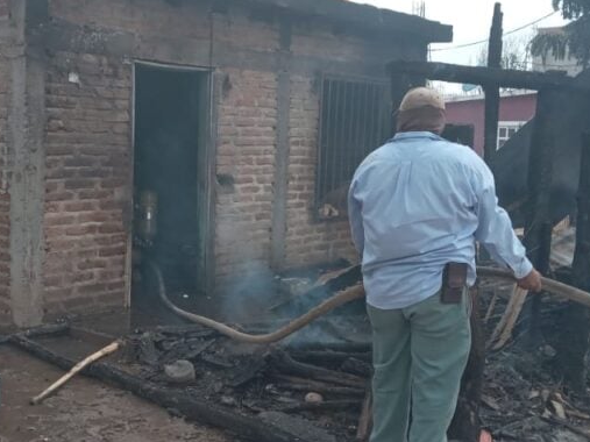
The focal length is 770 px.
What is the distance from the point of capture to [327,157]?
9.83 m

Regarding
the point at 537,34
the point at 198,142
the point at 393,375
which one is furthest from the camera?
the point at 537,34

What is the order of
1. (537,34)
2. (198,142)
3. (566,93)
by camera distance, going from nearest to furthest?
(566,93), (198,142), (537,34)

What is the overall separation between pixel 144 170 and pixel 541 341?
5067mm

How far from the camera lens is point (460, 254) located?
13.5 feet

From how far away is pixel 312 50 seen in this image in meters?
9.38

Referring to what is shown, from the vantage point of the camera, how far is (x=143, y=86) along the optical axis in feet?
31.8

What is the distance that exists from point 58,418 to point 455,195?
304 centimetres

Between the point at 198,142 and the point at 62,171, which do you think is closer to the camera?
the point at 62,171

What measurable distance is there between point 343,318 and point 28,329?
2.81 metres

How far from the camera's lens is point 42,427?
4994 mm

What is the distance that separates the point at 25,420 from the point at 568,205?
446 cm

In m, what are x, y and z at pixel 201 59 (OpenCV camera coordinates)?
(-0.99, -1.70, 8.07)

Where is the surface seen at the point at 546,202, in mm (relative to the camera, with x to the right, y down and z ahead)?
(1891, -141, 6099)

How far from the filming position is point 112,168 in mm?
7380

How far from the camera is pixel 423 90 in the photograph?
173 inches

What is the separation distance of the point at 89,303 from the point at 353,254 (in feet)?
14.0

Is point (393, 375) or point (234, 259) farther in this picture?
point (234, 259)

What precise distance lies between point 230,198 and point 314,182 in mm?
1470

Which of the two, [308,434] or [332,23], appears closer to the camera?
[308,434]

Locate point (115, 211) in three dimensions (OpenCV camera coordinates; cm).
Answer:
(-176, -10, 744)

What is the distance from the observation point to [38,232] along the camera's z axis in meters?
6.79

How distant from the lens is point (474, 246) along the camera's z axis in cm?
432
